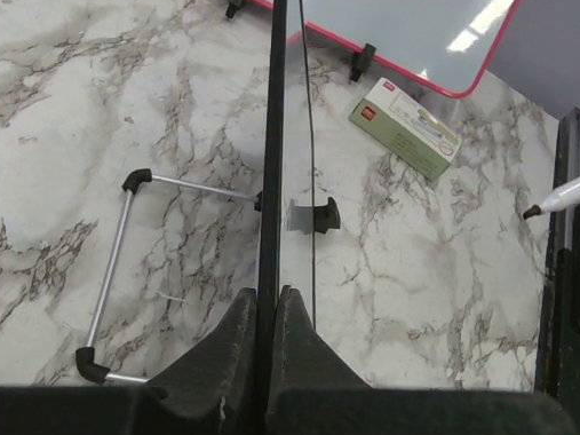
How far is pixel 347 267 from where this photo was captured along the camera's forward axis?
1.366ft

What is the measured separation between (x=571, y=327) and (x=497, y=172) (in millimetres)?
196

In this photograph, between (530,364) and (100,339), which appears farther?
(530,364)

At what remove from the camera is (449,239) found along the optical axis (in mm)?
487

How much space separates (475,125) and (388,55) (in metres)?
0.158

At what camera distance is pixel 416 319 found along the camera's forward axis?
415 millimetres

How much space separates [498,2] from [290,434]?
60.7cm

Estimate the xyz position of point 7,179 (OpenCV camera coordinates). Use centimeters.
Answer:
(-19.3, -2.6, 33.9)

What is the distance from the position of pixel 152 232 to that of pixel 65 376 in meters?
0.115

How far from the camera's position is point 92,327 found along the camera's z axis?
306mm

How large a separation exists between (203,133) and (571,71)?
57.9 centimetres

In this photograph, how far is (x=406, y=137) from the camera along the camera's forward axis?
19.96 inches

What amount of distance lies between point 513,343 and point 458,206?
0.493 feet

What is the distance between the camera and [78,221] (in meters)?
0.343

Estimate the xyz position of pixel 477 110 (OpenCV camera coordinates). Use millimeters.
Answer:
(243, -138, 643)

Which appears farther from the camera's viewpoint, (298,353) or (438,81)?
(438,81)

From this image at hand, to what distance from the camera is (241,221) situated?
0.398 meters

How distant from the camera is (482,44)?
0.547m

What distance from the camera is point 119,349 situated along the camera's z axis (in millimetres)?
308

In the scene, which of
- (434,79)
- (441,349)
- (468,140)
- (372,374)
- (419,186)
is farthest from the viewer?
(468,140)

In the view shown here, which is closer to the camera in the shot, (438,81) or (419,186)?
(419,186)

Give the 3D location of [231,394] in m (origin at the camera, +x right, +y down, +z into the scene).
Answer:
(-0.009, 0.027, 0.075)

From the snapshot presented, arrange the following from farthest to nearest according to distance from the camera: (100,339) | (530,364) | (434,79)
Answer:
(434,79) > (530,364) > (100,339)
